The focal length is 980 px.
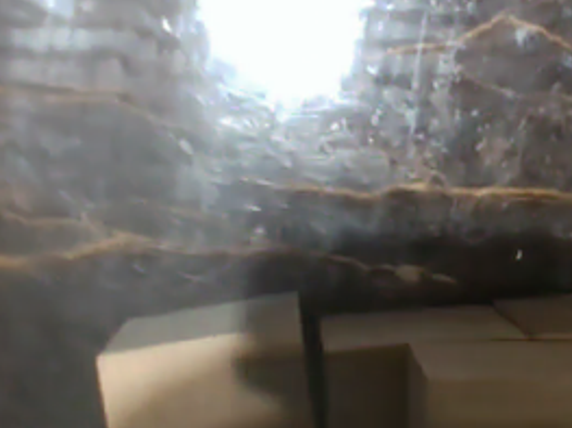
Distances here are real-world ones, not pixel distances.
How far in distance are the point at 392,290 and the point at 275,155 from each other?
5.1 cm

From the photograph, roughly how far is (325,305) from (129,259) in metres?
0.06

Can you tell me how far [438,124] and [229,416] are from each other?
0.10m

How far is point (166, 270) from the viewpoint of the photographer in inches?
11.05

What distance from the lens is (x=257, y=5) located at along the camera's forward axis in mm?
274

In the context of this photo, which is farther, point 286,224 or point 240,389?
point 286,224

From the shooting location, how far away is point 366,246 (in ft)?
0.92

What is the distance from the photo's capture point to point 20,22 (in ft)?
0.90

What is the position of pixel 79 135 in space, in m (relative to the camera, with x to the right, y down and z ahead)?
(-0.056, -0.021, 0.277)

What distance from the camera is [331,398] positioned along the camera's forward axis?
23.3 centimetres

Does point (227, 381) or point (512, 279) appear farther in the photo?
point (512, 279)

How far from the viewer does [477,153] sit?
27.7 cm

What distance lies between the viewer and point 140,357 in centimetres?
23.3

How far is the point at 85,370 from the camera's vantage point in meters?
0.28

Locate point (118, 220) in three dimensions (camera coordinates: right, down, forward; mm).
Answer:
(-46, 2, 280)

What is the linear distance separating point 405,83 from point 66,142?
0.312 feet

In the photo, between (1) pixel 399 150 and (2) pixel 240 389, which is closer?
(2) pixel 240 389

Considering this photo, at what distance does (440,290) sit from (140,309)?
0.09m

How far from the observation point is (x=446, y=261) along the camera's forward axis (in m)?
0.28

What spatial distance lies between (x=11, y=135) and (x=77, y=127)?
0.058 ft

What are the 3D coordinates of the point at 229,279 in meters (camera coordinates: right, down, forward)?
(-0.016, 0.019, 0.281)
